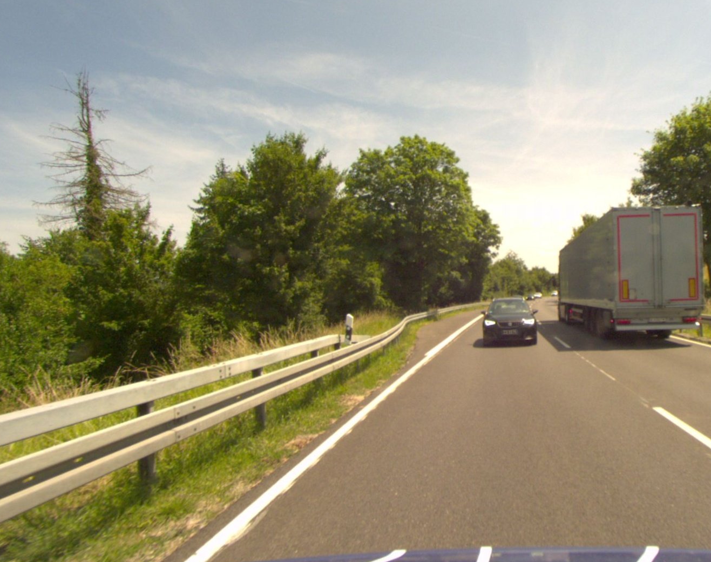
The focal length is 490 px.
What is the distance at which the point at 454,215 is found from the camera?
129 feet

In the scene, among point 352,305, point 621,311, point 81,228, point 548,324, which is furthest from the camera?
point 352,305

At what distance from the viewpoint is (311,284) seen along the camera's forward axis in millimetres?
21098

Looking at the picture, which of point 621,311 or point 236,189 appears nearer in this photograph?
point 621,311

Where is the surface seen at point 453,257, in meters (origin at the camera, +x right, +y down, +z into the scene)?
(8.04, -1.93, 39.10)

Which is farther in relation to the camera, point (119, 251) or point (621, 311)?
point (119, 251)

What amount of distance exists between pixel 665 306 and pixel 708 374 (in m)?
2.78

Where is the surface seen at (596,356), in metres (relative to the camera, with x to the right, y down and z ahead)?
(6.33, 1.97, 11.77)

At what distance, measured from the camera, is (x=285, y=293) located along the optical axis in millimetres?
17734

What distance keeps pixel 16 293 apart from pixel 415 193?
28792 millimetres

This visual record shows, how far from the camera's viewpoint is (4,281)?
15.9 m

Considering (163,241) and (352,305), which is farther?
(352,305)

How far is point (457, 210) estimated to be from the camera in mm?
37592

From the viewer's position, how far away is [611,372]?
9375 mm

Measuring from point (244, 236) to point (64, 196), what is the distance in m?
15.4

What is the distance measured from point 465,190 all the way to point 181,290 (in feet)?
79.9

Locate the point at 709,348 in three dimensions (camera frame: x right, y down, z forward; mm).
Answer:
(9936, 1893, 11828)

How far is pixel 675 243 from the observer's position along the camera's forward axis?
10603 millimetres

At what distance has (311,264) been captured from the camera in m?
19.1

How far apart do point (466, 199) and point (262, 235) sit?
2342 centimetres

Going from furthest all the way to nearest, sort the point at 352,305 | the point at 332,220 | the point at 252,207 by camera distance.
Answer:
the point at 352,305, the point at 332,220, the point at 252,207

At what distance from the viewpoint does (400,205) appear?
3634 centimetres

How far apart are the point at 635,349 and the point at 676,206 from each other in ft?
14.9
